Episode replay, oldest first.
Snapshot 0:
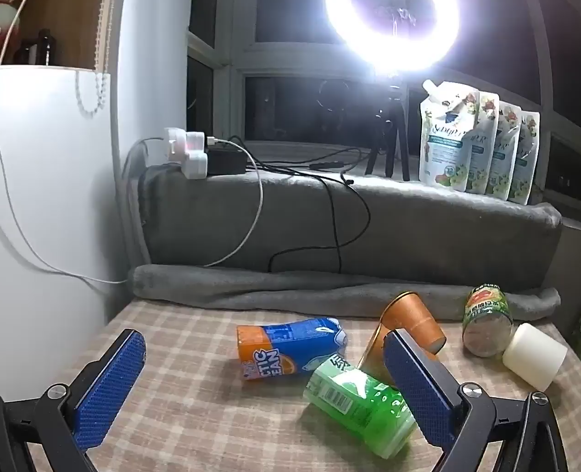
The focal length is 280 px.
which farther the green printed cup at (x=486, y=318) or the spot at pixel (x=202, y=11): The spot at pixel (x=202, y=11)
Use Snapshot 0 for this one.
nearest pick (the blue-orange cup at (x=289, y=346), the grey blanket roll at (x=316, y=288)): The blue-orange cup
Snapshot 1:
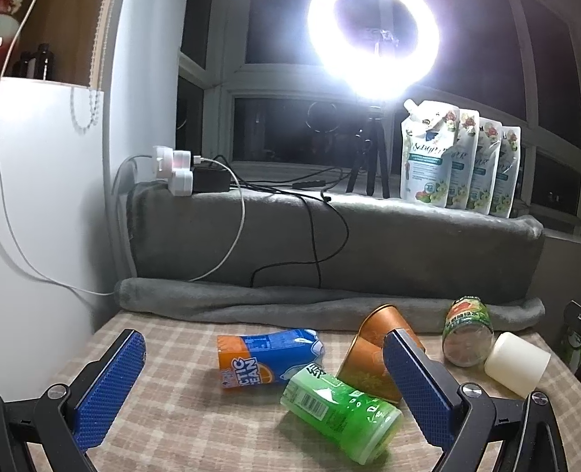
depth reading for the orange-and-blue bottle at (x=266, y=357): 28.7 cm
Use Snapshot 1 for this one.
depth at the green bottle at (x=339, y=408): 22.2 cm
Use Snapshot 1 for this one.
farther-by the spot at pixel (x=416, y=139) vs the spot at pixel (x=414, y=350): 43.5 cm
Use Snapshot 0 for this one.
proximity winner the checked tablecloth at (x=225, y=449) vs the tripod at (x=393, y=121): The checked tablecloth
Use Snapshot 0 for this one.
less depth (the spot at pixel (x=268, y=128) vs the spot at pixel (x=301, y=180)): The spot at pixel (x=301, y=180)
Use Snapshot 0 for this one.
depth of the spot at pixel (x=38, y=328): 24.7 cm
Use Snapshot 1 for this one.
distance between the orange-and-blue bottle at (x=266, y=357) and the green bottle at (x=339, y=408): 10.1 cm
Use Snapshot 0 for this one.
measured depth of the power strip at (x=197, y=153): 39.4 cm
